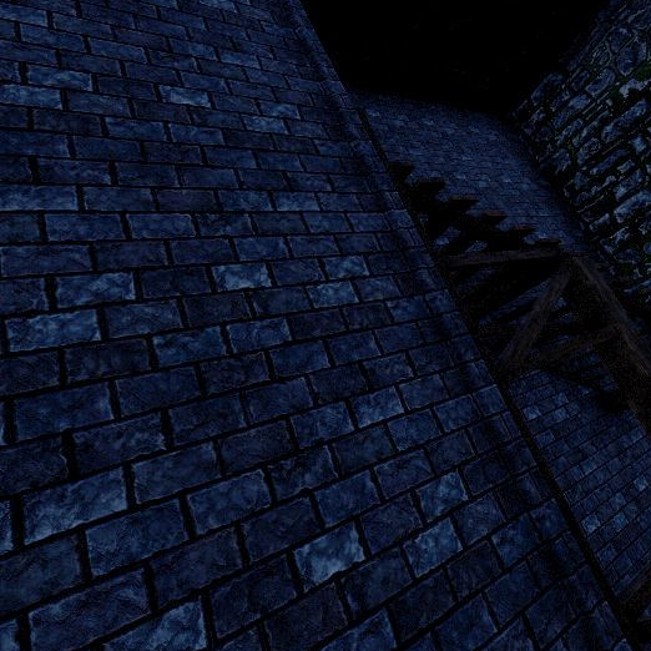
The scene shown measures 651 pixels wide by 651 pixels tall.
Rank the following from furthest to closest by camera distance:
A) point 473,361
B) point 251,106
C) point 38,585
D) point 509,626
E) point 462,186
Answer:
1. point 462,186
2. point 251,106
3. point 473,361
4. point 509,626
5. point 38,585

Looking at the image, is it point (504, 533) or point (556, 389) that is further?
point (556, 389)

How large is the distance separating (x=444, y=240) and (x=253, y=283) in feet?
17.1

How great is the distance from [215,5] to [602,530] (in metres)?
7.48

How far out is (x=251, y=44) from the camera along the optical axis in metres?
3.39

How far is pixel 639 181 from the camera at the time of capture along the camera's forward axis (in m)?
8.17

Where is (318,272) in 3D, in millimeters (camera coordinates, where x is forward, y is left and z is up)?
(2583, 45, 350)

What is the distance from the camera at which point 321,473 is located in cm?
202

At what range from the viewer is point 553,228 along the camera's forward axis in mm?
8619

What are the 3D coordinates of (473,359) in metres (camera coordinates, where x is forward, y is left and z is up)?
(2.79, -1.02, -0.23)

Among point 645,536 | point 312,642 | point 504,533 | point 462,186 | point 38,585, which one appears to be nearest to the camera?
point 38,585

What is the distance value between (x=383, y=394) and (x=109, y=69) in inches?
109

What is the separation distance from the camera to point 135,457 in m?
1.70

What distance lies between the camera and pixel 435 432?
2436mm

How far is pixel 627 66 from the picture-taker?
7989mm

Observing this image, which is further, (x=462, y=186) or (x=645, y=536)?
(x=462, y=186)

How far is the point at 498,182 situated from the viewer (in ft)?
27.9

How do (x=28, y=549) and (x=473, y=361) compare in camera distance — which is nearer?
(x=28, y=549)

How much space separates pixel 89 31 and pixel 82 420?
267 cm

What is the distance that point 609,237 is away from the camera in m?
8.78

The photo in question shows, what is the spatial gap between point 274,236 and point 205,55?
175cm

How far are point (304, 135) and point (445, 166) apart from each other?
5.61 meters

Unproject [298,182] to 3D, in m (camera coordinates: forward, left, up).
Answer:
(2.87, 0.20, 1.05)
